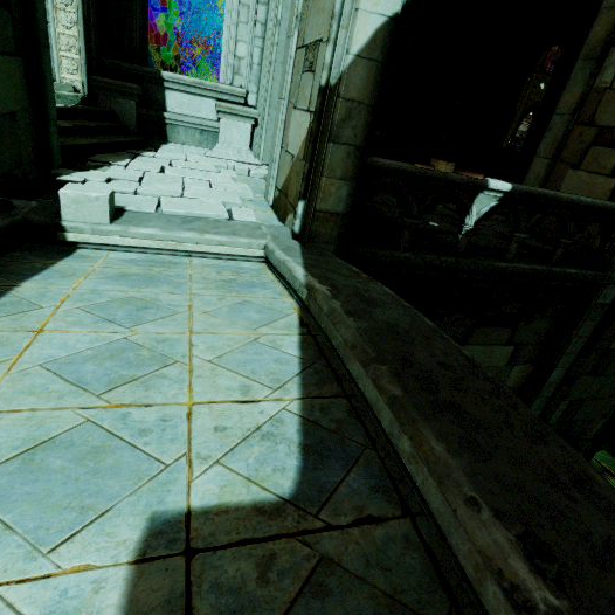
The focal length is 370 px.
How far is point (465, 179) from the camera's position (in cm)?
517

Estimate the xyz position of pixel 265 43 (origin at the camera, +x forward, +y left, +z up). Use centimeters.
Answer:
(842, 95, 605)

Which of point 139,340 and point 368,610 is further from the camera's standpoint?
point 139,340

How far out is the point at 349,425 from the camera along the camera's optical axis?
2.07 m

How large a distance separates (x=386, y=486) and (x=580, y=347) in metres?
7.96

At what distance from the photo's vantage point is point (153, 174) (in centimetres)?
649

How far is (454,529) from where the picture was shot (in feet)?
4.50

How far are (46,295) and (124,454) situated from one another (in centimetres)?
188

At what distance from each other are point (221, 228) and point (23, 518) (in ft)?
13.1

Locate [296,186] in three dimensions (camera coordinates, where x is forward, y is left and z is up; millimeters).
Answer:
(5263, 156, 1725)

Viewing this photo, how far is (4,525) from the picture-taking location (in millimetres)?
1326

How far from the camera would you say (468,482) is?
144 cm

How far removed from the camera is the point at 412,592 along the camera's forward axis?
1372 millimetres

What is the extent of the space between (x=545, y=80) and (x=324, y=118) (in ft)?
118

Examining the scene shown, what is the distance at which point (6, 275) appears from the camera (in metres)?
3.18

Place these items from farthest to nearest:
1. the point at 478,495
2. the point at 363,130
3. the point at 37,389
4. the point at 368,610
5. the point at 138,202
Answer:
1. the point at 138,202
2. the point at 363,130
3. the point at 37,389
4. the point at 478,495
5. the point at 368,610

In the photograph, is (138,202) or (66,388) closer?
(66,388)

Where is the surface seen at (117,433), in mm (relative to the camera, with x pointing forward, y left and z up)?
(1752, 875, -576)

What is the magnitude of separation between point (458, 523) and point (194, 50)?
1843cm

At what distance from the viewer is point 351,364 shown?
2243mm

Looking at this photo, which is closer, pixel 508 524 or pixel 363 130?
pixel 508 524

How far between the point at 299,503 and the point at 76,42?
9.71 m

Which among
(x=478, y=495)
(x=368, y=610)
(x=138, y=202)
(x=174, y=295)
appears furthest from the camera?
(x=138, y=202)
